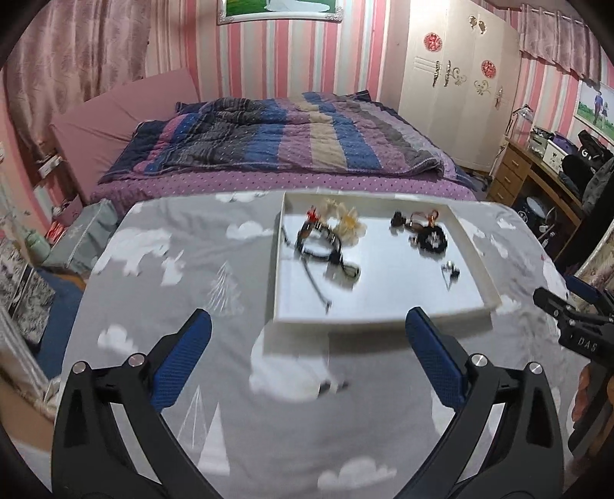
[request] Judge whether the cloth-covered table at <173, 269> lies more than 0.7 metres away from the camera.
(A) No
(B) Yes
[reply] A
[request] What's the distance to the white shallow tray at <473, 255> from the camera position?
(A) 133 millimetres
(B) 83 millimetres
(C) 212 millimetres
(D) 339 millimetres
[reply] D
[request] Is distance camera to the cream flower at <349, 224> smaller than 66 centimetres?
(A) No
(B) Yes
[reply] B
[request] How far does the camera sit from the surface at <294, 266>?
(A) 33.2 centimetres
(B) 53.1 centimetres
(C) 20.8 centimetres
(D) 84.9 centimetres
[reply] A
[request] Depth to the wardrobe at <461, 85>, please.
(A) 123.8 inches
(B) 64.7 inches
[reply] B
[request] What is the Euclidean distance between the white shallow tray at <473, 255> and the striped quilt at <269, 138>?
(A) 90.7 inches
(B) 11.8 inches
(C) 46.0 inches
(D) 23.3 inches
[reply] C
